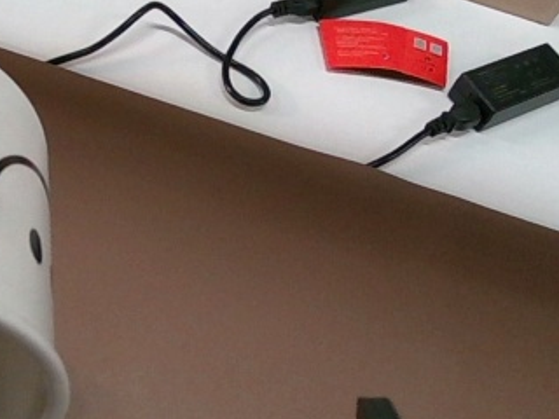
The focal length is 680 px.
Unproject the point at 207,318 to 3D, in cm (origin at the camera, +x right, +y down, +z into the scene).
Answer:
(-4.7, 6.9, 43.3)

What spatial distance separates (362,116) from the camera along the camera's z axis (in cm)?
56.2

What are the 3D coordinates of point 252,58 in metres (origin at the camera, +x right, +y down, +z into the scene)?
(-0.023, -0.127, 0.563)

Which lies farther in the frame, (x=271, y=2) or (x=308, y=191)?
(x=271, y=2)

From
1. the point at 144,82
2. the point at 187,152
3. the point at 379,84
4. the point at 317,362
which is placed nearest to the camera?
the point at 317,362

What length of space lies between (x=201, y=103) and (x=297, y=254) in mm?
145

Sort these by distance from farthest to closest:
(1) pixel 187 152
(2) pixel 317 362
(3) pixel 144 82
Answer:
(3) pixel 144 82 > (1) pixel 187 152 > (2) pixel 317 362

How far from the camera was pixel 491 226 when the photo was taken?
52.7 centimetres

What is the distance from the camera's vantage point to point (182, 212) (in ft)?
1.527

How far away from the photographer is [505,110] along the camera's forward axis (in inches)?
22.65

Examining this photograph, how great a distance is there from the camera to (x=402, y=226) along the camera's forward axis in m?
0.507

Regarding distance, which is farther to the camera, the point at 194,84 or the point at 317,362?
the point at 194,84

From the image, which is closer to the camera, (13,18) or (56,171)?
(56,171)

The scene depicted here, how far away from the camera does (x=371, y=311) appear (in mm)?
466

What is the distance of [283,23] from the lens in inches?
23.32

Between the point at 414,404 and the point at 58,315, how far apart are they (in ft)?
0.748

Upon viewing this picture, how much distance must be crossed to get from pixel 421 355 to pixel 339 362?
2.24 inches

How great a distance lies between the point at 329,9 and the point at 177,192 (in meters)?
0.236

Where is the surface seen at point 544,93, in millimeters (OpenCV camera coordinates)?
(221, -99, 591)

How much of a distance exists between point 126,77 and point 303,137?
0.482ft

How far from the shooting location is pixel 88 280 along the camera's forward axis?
42.4 cm

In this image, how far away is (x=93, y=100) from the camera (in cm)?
49.2

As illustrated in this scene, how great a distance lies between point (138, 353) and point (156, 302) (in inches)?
1.36
